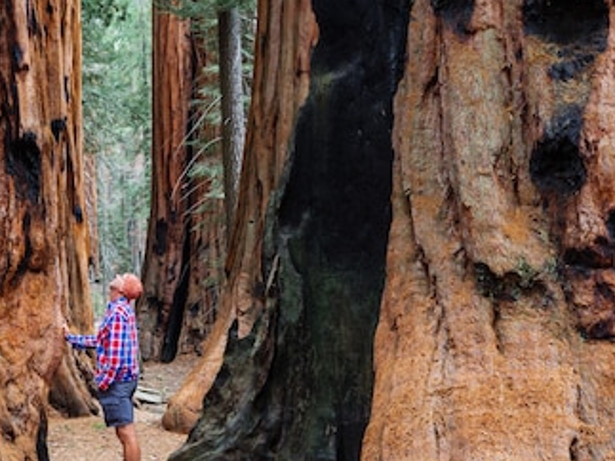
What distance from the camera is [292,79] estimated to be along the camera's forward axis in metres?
6.67

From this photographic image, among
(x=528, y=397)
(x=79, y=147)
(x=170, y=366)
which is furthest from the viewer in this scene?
(x=170, y=366)

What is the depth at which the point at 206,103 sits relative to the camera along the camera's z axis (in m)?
15.5

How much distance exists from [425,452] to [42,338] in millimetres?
2480

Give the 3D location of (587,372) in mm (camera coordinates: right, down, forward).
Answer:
(1151, 583, 4353)

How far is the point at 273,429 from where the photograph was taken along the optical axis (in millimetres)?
6169

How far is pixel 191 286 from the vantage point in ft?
51.6

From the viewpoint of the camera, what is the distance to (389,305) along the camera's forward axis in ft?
16.4

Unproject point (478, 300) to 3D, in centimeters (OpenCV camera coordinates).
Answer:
(75, 30, 457)

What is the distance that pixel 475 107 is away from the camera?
15.7 ft

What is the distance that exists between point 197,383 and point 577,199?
5.11 meters

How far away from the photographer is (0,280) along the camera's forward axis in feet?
18.4

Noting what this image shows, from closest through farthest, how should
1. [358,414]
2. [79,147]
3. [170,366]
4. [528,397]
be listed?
[528,397]
[358,414]
[79,147]
[170,366]

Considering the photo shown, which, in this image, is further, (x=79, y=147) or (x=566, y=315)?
(x=79, y=147)

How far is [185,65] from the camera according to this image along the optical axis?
16.3m

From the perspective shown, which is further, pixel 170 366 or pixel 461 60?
pixel 170 366

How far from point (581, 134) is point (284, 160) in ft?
7.95

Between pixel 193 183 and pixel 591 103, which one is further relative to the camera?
pixel 193 183

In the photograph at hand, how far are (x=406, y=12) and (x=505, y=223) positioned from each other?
141 centimetres

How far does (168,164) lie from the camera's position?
52.1 ft

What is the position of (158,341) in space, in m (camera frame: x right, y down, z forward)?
(-2.30, 1.73, 15.74)

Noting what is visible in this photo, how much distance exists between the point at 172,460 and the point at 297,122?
2.27 meters

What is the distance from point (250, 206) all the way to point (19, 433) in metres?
2.44
